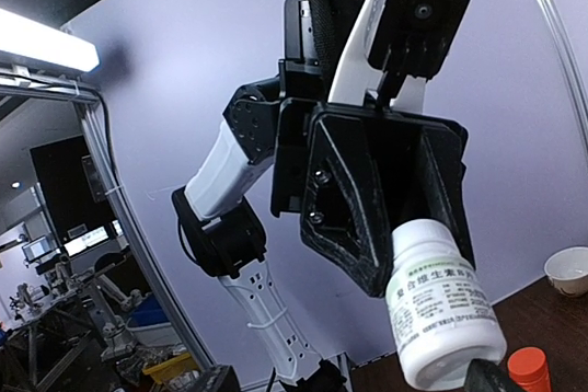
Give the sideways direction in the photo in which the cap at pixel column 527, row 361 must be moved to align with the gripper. left
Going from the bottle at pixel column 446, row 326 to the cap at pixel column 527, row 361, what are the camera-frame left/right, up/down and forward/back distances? right 208 millimetres / down 191 millimetres / forward 317 millimetres
